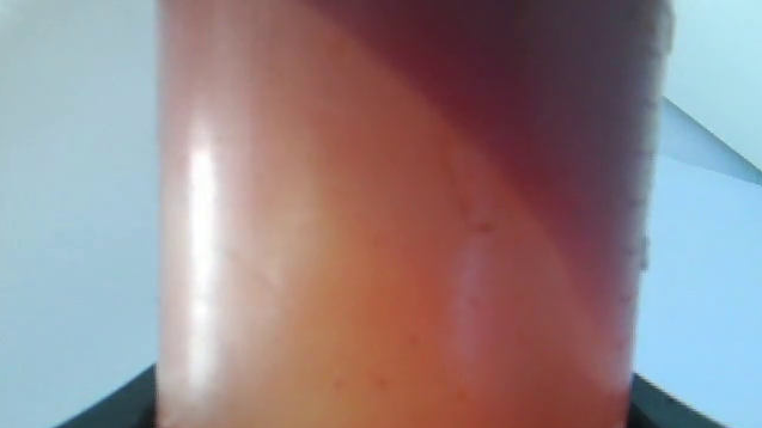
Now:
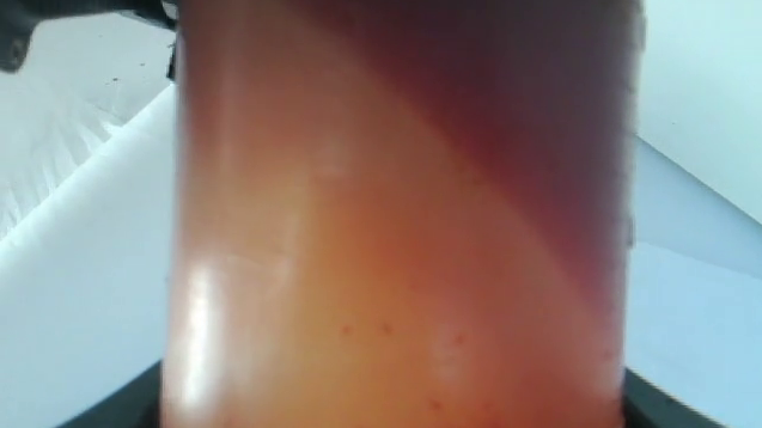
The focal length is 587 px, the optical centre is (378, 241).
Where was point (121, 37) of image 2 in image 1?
out of view
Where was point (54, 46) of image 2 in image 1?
out of view
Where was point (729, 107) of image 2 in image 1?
out of view
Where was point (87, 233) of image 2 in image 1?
out of view
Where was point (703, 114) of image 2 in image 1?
out of view
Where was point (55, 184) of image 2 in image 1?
out of view
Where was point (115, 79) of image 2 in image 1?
out of view
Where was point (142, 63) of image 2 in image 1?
out of view
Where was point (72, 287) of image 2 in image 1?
out of view
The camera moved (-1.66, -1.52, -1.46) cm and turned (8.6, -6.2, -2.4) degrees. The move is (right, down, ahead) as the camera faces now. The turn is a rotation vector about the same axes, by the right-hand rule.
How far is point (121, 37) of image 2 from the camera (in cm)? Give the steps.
Match in image 1: out of view, so can't triangulate
Depth ≈ 44.0 cm
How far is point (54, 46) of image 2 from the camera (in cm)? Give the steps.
Match in image 1: out of view, so can't triangulate
Depth ≈ 44.3 cm
